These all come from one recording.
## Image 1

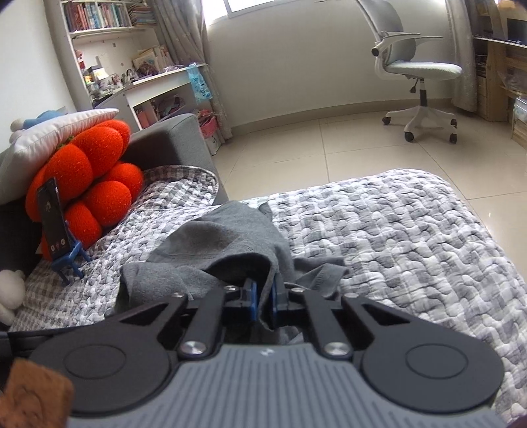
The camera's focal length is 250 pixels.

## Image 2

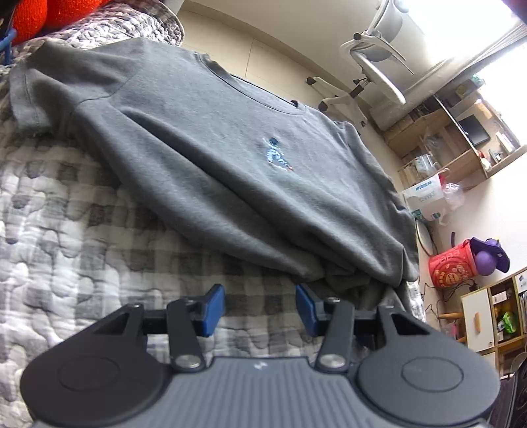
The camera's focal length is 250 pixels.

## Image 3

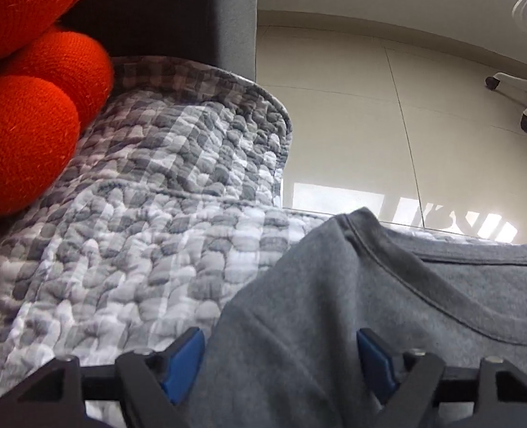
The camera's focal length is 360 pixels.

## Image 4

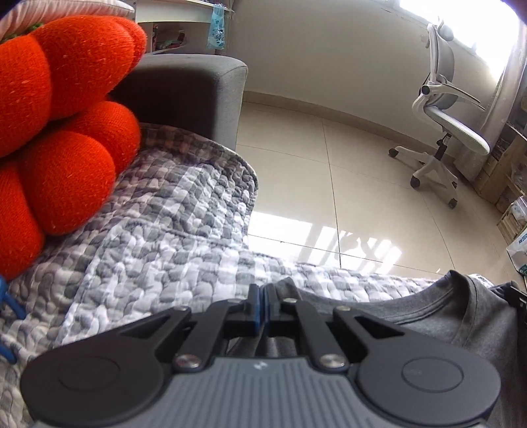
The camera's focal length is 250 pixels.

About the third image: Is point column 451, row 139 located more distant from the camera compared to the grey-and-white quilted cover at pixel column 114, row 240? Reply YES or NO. YES.
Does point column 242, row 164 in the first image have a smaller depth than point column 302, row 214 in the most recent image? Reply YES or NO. NO.
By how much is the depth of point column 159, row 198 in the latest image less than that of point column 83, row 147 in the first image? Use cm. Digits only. 14.7
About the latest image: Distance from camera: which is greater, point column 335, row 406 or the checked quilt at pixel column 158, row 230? checked quilt at pixel column 158, row 230
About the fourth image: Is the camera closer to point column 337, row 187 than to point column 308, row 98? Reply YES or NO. YES.
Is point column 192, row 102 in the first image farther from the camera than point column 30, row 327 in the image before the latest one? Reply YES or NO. YES.
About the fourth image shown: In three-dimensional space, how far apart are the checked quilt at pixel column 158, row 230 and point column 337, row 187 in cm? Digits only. 94.0
